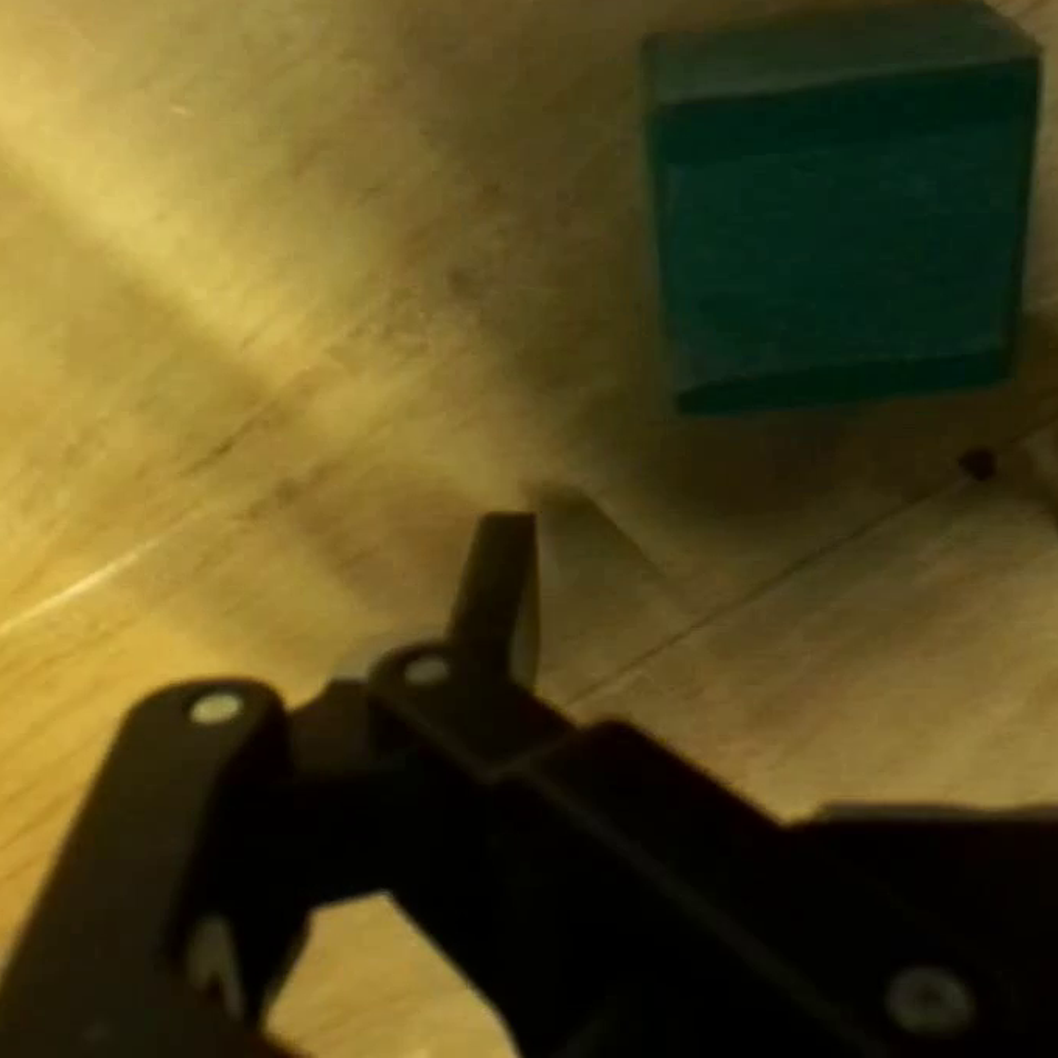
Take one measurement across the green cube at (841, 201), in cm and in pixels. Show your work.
Real size ≈ 4.0 cm
Endpoints: (651, 219), (1033, 183)
Size in the image = √((1033 - 651)² + (219 - 183)²) = 384 px
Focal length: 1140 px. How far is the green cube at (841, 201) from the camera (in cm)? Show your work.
Distance from the camera = focal length · real size / size in the image = 1140 · 4.0 / 384 = 11.9 cm
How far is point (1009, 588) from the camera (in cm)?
18.4
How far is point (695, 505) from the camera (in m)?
0.17
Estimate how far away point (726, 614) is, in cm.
18.7
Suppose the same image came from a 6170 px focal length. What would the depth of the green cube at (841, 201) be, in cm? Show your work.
Distance from the camera = focal length · real size / size in the image = 6170 · 4.0 / 384 = 64.3 cm
